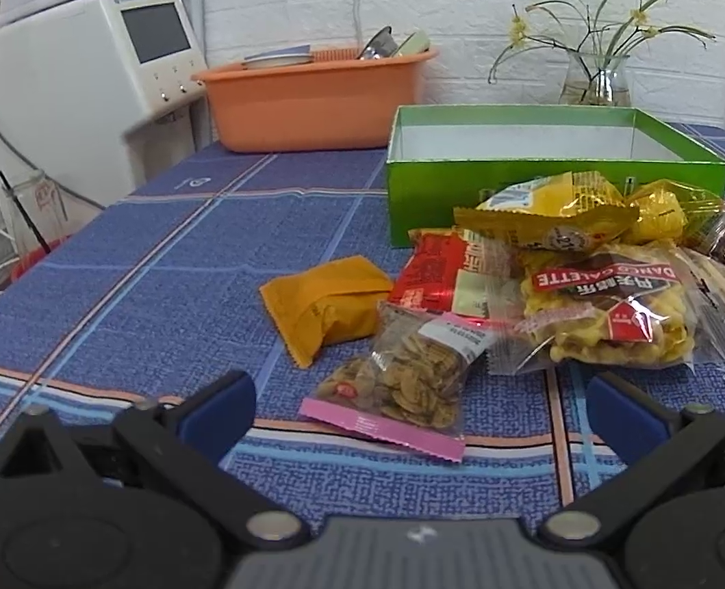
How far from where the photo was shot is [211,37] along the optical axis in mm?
839

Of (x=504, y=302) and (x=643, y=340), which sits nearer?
(x=643, y=340)

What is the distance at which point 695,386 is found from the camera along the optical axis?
0.753ft

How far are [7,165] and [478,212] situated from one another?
3.082ft

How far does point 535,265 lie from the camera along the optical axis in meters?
0.263

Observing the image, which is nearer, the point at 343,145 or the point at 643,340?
the point at 643,340

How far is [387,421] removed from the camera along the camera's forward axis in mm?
228

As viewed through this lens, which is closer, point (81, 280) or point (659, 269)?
point (659, 269)

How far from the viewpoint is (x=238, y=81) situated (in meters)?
0.602

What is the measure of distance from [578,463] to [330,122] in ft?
1.723

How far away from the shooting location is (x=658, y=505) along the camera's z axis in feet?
0.206

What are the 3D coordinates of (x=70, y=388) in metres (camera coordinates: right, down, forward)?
(-0.184, 0.061, 0.279)

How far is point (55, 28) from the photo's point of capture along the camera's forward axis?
62.9cm

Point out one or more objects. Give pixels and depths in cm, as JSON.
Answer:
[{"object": "empty green box", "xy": [444, 191], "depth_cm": 36.5}, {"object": "orange packet", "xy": [328, 308], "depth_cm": 29.0}, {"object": "orange basin", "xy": [315, 100], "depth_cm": 60.1}, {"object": "red packet", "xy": [445, 271], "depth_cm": 30.2}, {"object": "Danco Galette bag", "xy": [609, 312], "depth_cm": 21.4}]

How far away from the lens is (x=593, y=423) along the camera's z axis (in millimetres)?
122

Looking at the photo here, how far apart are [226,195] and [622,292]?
1.430 feet

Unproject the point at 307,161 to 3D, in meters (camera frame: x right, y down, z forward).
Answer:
(-0.071, -0.165, 0.624)

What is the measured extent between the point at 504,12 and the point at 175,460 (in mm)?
844
